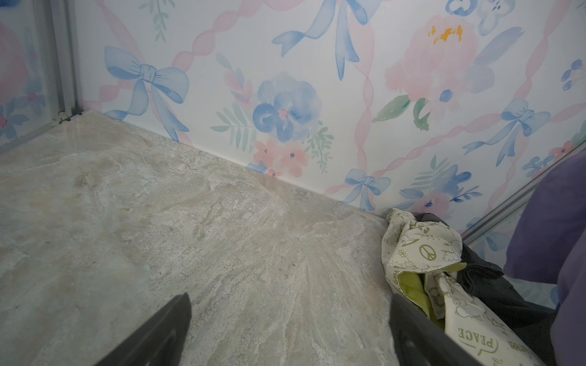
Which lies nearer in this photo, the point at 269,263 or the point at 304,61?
the point at 269,263

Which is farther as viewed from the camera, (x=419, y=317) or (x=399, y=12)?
(x=399, y=12)

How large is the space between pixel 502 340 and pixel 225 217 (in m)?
0.44

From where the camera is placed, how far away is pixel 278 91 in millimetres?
434

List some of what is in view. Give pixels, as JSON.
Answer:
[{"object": "cloth", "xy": [555, 222]}]

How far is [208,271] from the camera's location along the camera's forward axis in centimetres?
27.4

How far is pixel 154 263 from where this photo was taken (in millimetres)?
252

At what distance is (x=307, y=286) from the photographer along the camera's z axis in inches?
12.95

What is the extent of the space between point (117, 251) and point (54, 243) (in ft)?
0.18

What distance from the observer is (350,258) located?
1.403 ft

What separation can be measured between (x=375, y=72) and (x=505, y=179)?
1.873ft

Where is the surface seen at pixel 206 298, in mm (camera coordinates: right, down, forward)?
(-100, 126, 250)

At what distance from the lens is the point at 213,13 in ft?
1.16

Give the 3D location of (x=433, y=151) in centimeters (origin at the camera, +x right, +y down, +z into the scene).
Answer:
(39.4, -9.3, 55.8)

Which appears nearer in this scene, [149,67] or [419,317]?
[419,317]

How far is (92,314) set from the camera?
0.20 meters

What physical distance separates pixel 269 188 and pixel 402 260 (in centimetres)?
30.9

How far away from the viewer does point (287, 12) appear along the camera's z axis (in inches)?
14.30
